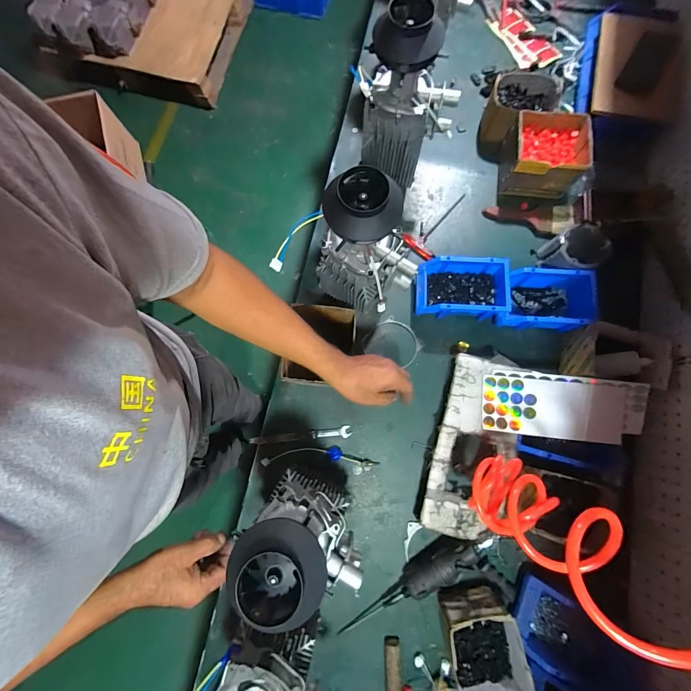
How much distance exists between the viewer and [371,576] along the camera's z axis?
0.624 metres

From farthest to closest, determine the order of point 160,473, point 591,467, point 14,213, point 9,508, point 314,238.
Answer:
point 314,238, point 591,467, point 160,473, point 9,508, point 14,213

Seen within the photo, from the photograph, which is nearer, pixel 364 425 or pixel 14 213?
pixel 14 213

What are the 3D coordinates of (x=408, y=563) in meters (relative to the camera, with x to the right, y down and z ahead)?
(0.122, 0.422, 0.622)

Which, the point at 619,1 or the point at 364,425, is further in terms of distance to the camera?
the point at 619,1

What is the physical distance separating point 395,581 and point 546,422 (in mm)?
414

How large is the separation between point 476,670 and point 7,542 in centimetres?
75.2

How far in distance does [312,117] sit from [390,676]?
2.108m

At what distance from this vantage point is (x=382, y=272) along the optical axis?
0.534 metres

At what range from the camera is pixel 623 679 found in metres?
0.536

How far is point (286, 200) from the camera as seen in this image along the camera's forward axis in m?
1.573

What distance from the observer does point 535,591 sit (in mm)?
579

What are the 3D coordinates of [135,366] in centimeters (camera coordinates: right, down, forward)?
(-16.3, 1.6, 24.9)

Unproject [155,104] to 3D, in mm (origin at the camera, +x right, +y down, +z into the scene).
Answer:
(-1027, -1298, 1731)

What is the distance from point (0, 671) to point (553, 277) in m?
0.873

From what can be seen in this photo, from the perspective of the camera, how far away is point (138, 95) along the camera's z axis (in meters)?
1.710

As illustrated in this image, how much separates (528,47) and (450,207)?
1.691 feet

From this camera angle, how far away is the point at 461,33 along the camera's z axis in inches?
33.93

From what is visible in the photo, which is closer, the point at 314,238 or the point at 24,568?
the point at 24,568

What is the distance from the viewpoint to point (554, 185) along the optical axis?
2.364 feet

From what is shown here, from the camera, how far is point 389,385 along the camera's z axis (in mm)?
489

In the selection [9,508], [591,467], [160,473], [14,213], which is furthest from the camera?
[591,467]

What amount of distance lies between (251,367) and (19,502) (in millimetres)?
1238
